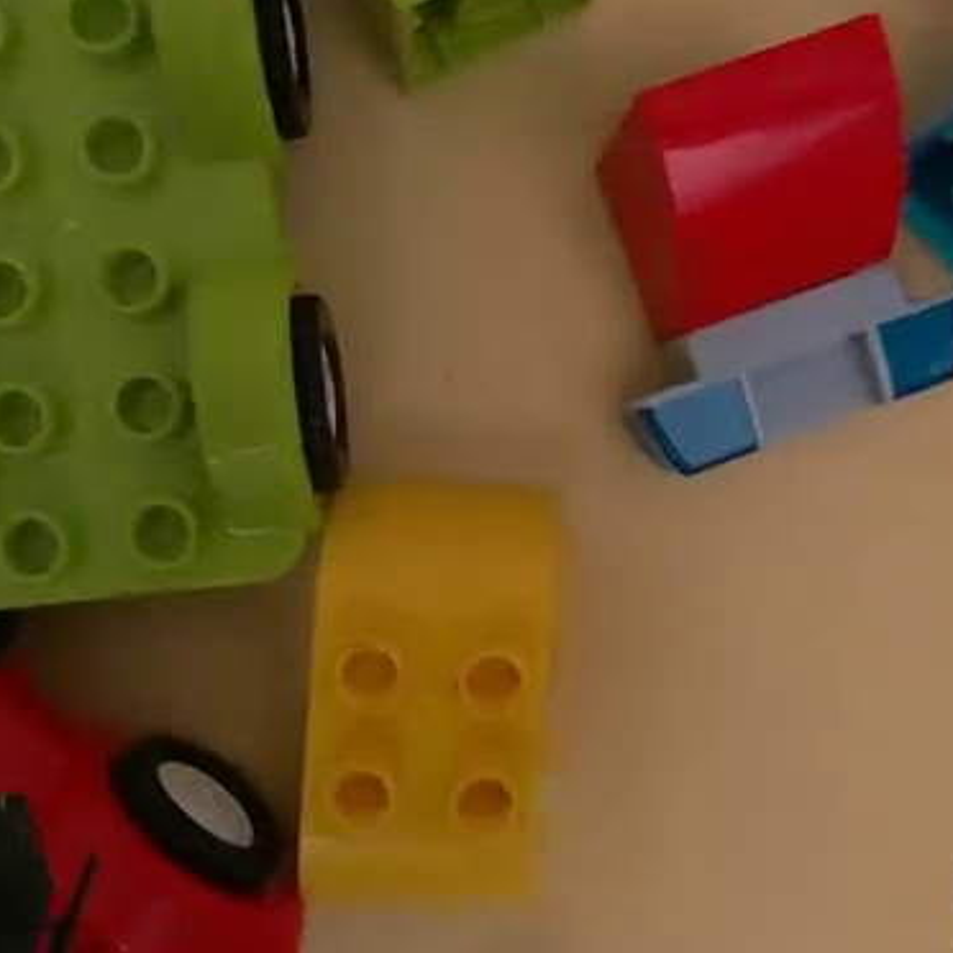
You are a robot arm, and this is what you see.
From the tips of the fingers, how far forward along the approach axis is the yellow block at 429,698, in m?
Approximately 0.039 metres.
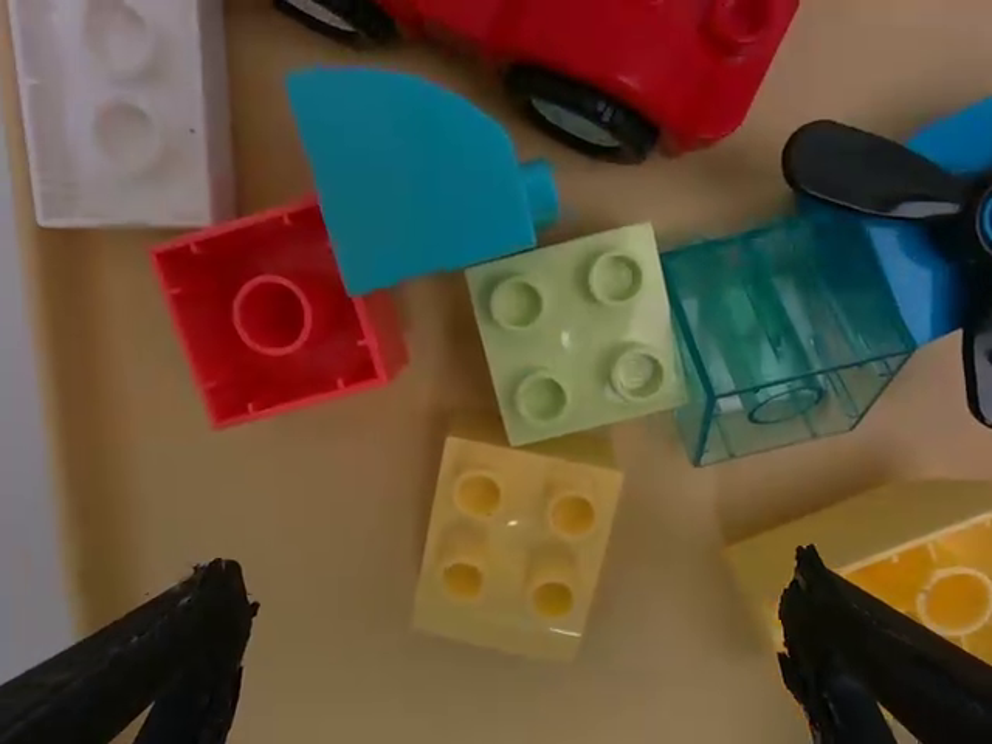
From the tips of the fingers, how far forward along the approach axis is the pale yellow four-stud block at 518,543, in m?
Approximately 0.015 metres.
